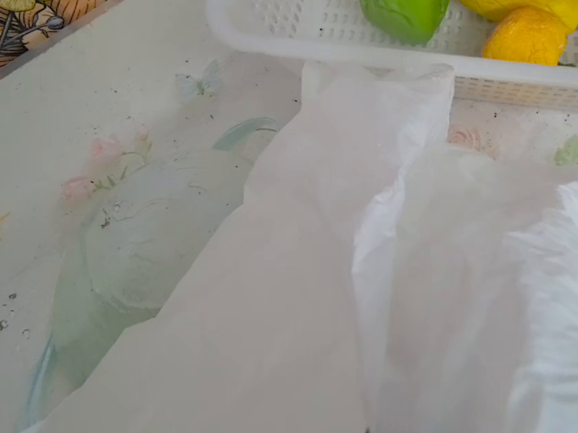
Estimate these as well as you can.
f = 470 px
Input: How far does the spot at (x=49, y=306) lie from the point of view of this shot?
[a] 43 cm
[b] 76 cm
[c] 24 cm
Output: [a]
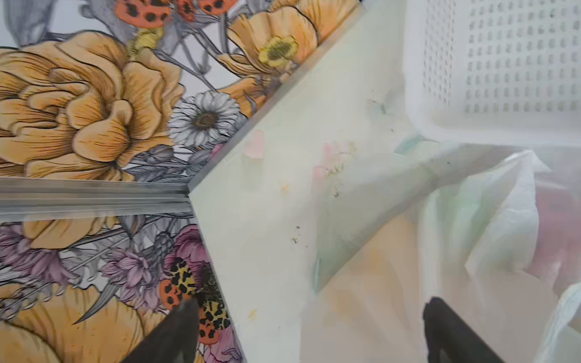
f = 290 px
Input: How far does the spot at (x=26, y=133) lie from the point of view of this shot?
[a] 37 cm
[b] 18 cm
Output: [a]
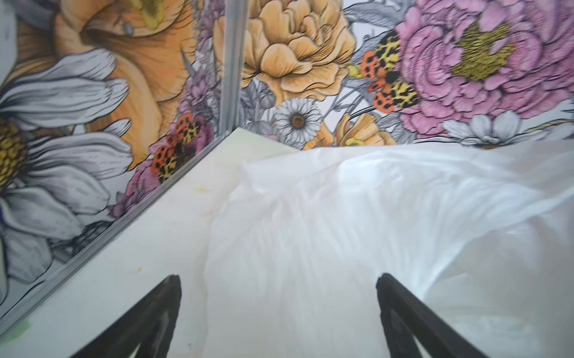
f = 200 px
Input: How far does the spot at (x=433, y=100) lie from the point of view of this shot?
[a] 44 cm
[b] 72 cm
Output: [a]
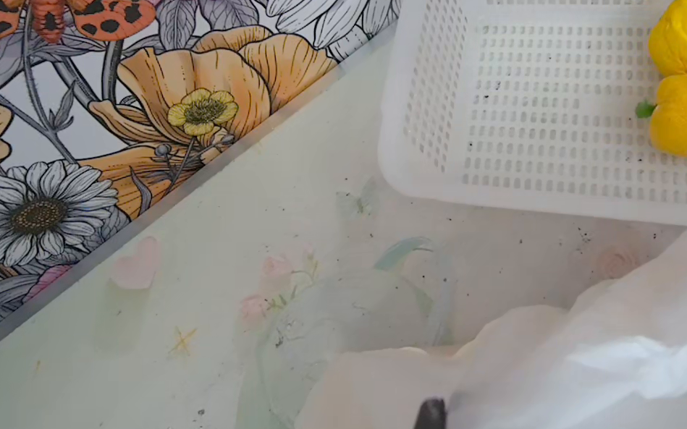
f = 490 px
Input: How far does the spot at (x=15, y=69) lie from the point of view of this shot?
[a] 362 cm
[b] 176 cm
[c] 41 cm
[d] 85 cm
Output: [c]
